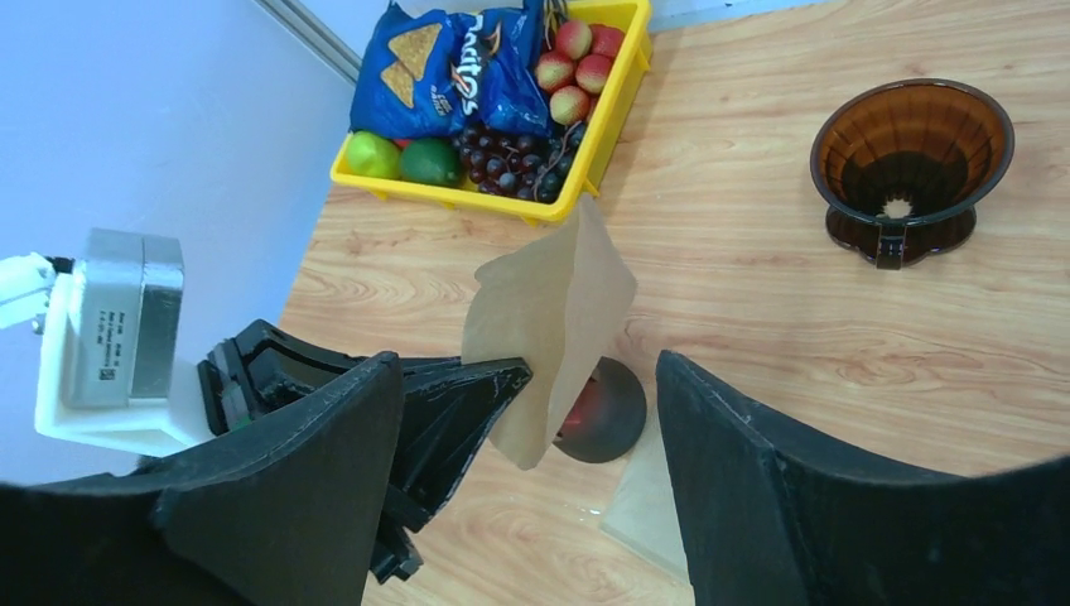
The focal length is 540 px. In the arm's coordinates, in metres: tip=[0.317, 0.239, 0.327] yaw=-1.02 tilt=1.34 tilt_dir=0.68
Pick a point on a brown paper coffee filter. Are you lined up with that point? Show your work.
Brown paper coffee filter: pixel (555, 296)
Spot straight below the gripper: (731, 479)
Gap right in the image: about -0.021 m
Gap up in the image: about 0.055 m
Image right, in the arm's axes = (cos(yaw), sin(yaw)) = (cos(-1.02), sin(-1.02)) = (0.523, -0.852)
Image up, in the arm's axes = (-sin(yaw), cos(yaw)) = (0.852, 0.523)
Move = gap right * image right + gap up * image up = -0.021 * (0.523, -0.852) + 0.055 * (0.852, 0.523) = (0.036, 0.047) m
Goal = tip + move = (0.317, 0.239) + (0.036, 0.047) = (0.353, 0.286) m
Length of the move = sqrt(0.036^2 + 0.047^2) = 0.059 m
Lined up (within 0.02 m)? 0.059 >= 0.02, so no
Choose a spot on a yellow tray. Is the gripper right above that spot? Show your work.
Yellow tray: pixel (611, 110)
Spot straight below the gripper: (731, 479)
Gap right in the image: about -0.055 m
Gap up in the image: about 0.346 m
Image right, in the arm's axes = (cos(yaw), sin(yaw)) = (cos(-1.02), sin(-1.02)) = (0.523, -0.852)
Image up, in the arm's axes = (-sin(yaw), cos(yaw)) = (0.852, 0.523)
Move = gap right * image right + gap up * image up = -0.055 * (0.523, -0.852) + 0.346 * (0.852, 0.523) = (0.266, 0.228) m
Goal = tip + move = (0.317, 0.239) + (0.266, 0.228) = (0.583, 0.467) m
Length of the move = sqrt(0.266^2 + 0.228^2) = 0.350 m
Lined up (within 0.02 m)? 0.350 >= 0.02, so no
